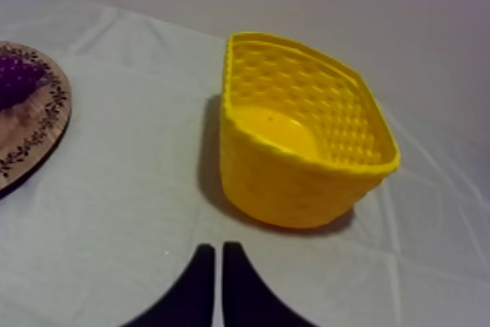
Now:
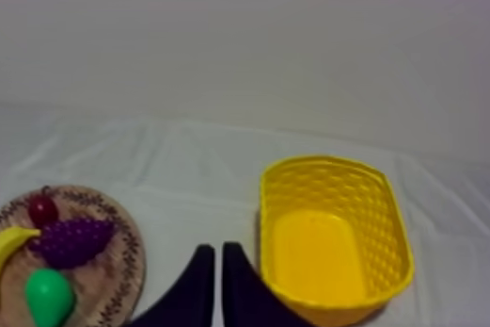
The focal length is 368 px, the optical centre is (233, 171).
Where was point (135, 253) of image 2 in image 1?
[60, 106]
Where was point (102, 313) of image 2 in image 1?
[2, 160]
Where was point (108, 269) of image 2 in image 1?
[23, 119]
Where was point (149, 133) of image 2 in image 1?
[102, 17]
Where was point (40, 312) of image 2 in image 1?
out of view
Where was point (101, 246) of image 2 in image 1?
[22, 95]
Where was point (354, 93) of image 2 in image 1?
[326, 18]
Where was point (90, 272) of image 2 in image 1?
[1, 120]
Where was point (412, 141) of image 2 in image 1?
[376, 86]
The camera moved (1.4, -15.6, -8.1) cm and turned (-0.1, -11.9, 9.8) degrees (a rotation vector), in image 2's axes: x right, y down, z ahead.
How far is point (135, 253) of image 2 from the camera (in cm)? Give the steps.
In image 1: (60, 106)
Lens distortion: too large to triangulate
Depth by eye: about 47.3 cm
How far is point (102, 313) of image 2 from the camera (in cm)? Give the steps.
In image 1: (2, 160)
Lens distortion: too large to triangulate
Depth by eye: about 41.4 cm
